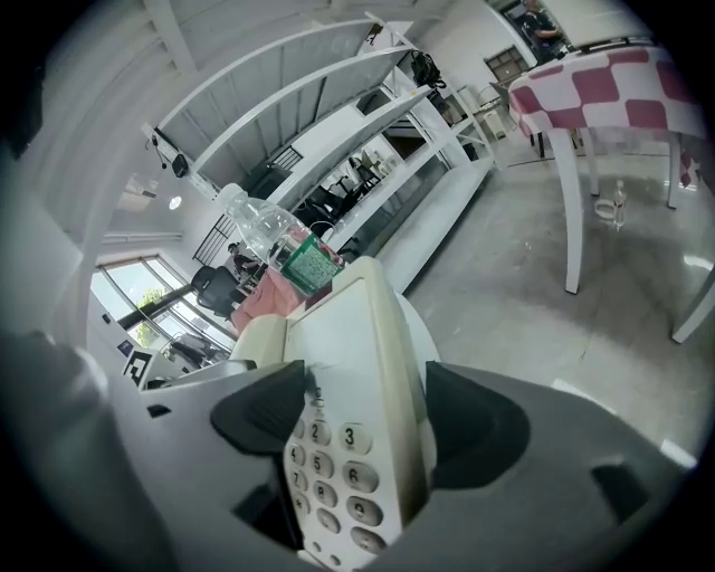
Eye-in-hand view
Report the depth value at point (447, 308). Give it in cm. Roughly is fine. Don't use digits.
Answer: Eighty-nine centimetres.
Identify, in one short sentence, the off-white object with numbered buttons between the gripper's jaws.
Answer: It is a telephone.
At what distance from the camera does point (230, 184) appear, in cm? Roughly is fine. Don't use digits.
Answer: Fourteen centimetres.
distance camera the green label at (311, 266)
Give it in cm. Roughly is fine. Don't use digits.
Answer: Seventeen centimetres.
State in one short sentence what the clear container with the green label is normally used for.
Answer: It is normally used for holding a drink.
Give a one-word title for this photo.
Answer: Gripping
